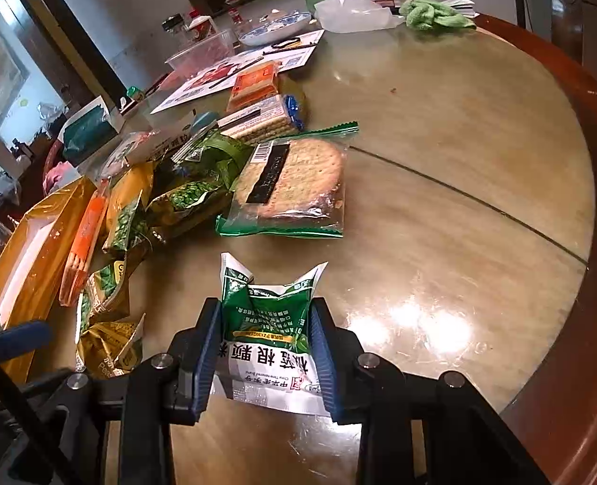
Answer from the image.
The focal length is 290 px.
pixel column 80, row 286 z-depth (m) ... 0.18
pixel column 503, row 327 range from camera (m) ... 0.12
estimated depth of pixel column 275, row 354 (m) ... 0.11
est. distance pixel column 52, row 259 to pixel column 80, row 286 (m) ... 0.09
